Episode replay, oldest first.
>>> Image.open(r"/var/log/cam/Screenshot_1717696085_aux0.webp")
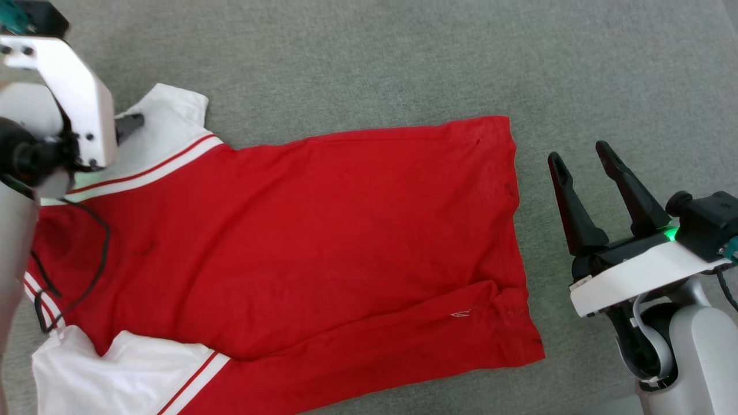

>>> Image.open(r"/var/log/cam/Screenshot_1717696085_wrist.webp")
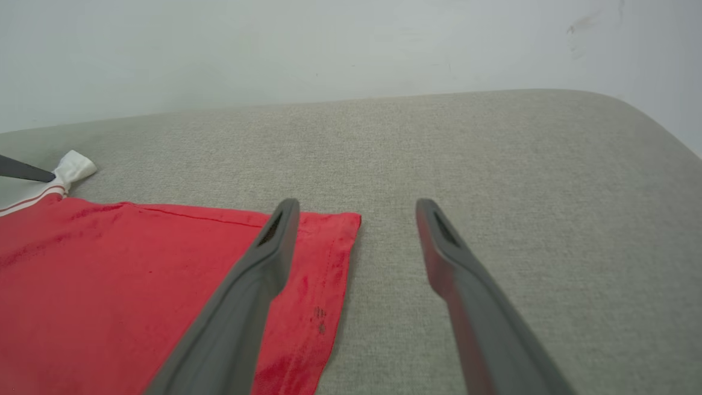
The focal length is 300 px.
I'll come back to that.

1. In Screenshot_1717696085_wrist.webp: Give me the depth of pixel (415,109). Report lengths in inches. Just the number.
13.2
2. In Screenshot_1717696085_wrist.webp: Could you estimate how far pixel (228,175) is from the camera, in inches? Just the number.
10.7
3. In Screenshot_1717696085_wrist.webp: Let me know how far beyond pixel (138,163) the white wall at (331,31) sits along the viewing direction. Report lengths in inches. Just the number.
6.8
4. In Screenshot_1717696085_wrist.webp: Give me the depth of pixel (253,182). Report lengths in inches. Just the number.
10.2
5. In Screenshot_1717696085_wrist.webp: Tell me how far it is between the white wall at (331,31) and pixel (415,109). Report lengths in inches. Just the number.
9.8
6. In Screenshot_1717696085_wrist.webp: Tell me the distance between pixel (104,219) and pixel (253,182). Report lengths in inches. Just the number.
4.9
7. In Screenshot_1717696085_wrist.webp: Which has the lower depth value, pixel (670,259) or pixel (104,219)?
pixel (670,259)
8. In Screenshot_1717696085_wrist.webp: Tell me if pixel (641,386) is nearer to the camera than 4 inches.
no
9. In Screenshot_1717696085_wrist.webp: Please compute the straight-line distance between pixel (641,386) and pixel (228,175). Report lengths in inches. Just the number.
12.3
